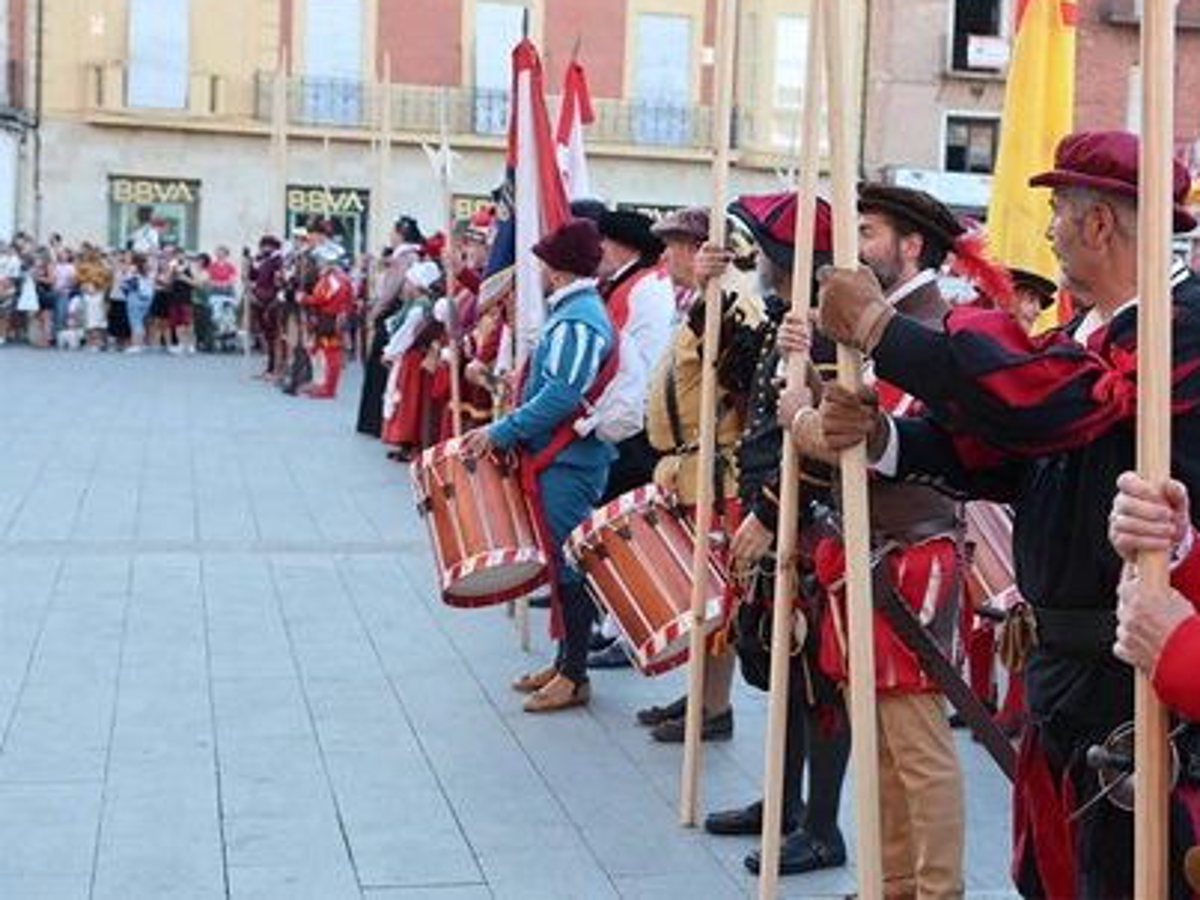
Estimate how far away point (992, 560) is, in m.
6.750
